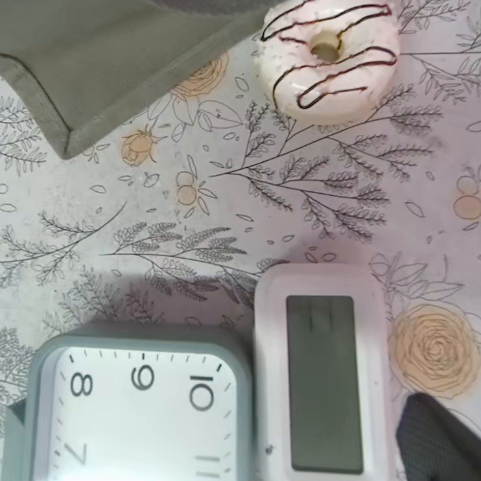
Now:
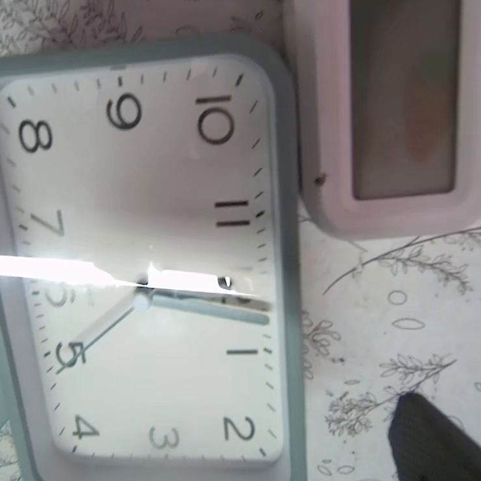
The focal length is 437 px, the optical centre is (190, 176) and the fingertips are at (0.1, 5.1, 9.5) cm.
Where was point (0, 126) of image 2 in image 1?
[59, 374]
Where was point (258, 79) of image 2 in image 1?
[231, 369]
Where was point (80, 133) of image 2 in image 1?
[111, 387]
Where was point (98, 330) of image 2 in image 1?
out of view
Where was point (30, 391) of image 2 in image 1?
out of view
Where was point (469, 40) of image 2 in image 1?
[362, 366]
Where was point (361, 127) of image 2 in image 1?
[295, 414]
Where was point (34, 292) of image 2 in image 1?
out of view
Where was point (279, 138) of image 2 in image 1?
[241, 414]
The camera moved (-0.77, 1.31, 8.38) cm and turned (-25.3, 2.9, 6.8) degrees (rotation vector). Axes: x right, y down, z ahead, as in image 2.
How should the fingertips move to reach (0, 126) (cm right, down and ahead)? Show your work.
Match in image 1: (59, 374)
Lens distortion: small, but non-square pixels can throw off triangulation
Depth: about 13.4 cm
Right of the camera = (x - centre x) * depth / focal length = (0 - 190) * 13.4 / 437 = -5.8 cm
Down from the camera = (y - centre y) * depth / focal length = (126 - 176) * 13.4 / 437 = -1.5 cm
From the fingertips = (right, down, depth) - fingertips = (-5.8, -1.5, 13.4) - (0.1, 5.1, 9.5) = (-5.9, -6.6, 3.9) cm
Between the fingers? no
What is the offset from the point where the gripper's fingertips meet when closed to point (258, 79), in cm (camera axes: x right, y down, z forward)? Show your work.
Match in image 1: (231, 369)
Lens distortion: small, but non-square pixels can throw off triangulation
Depth: about 12.2 cm
Right of the camera: about 1.9 cm
Down from the camera: about -2.5 cm
From the fingertips = (right, down, depth) - fingertips = (1.9, -2.5, 12.2) - (0.1, 5.1, 9.5) = (1.8, -7.6, 2.7) cm
Between the fingers? no
